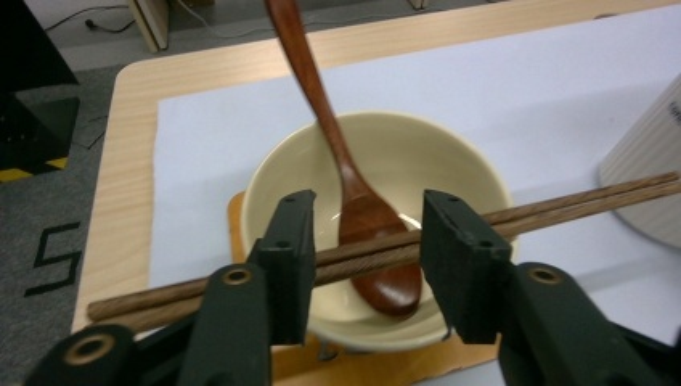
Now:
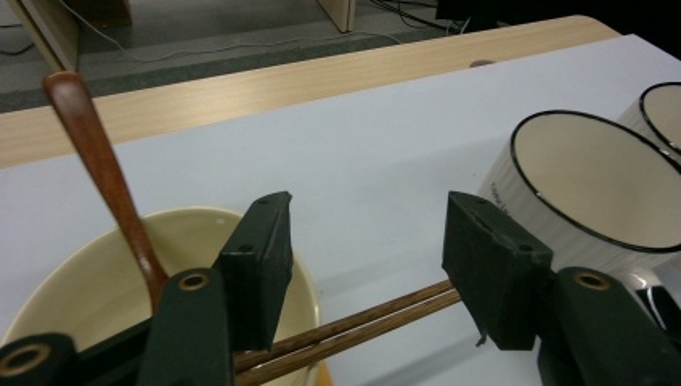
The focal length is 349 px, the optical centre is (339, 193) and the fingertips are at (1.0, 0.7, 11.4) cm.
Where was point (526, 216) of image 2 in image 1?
out of view
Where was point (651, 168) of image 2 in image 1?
out of view
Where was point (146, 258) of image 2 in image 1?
[341, 149]
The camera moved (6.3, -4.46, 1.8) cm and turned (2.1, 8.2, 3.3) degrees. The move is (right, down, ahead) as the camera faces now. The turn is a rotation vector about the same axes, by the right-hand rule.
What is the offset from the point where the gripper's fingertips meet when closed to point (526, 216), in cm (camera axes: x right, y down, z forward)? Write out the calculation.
Same point in image 1: out of view, so can't triangulate
Depth by eye ~ 16.3 cm
Right of the camera = (x - centre x) * depth / focal length = (526 - 339) * 16.3 / 349 = 8.7 cm
Down from the camera = (y - centre y) * depth / focal length = (216 - 193) * 16.3 / 349 = 1.1 cm
Offset = (right, down, depth) - fingertips = (8.7, 1.1, 16.3) - (1.0, 0.7, 11.4) = (7.7, 0.4, 4.9) cm
Would closing now pinch that exact spot? no
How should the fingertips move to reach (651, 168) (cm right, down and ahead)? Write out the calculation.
Same point in image 1: out of view, so can't triangulate
Depth by eye ~ 18.1 cm
Right of the camera = (x - centre x) * depth / focal length = (651 - 339) * 18.1 / 349 = 16.2 cm
Down from the camera = (y - centre y) * depth / focal length = (168 - 193) * 18.1 / 349 = -1.3 cm
Offset = (right, down, depth) - fingertips = (16.2, -1.3, 18.1) - (1.0, 0.7, 11.4) = (15.2, -2.0, 6.7) cm
Would closing now pinch that exact spot? no
